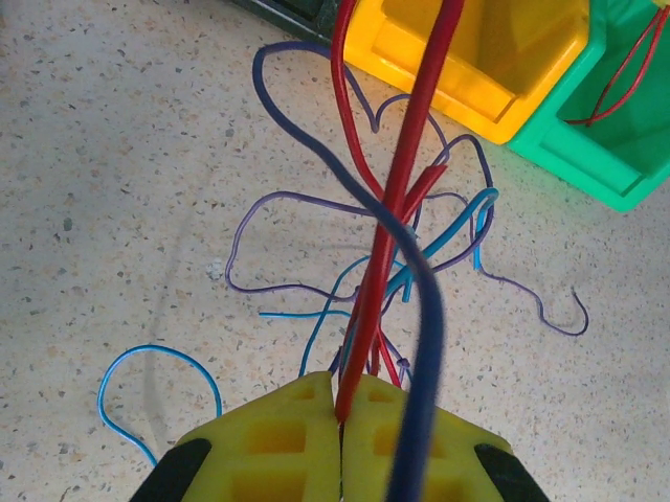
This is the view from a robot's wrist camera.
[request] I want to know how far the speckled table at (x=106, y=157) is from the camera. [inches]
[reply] 7.1 in.
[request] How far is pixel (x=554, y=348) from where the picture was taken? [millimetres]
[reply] 277 mm.
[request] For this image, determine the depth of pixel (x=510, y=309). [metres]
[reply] 0.267 m.
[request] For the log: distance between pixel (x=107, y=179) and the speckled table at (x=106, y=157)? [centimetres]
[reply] 1.0 cm.
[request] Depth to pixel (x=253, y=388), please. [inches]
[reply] 7.5 in.
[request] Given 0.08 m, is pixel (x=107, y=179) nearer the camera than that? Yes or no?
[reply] No.
